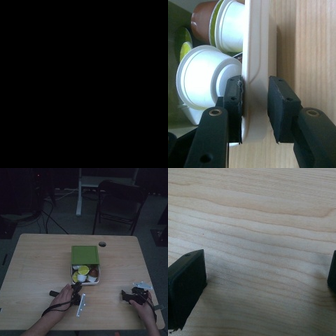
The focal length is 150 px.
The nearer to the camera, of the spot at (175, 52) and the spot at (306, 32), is the spot at (306, 32).
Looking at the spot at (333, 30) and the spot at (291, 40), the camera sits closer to the spot at (333, 30).
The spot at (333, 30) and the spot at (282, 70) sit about 6.0 centimeters from each other.
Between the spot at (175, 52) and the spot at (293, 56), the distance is 13.1 centimeters.
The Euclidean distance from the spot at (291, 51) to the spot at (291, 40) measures 1.2 centimeters.
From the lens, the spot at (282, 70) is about 16.6 centimeters away.
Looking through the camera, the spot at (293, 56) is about 15.4 centimeters away.
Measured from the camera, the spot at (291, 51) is 15.7 centimeters away.
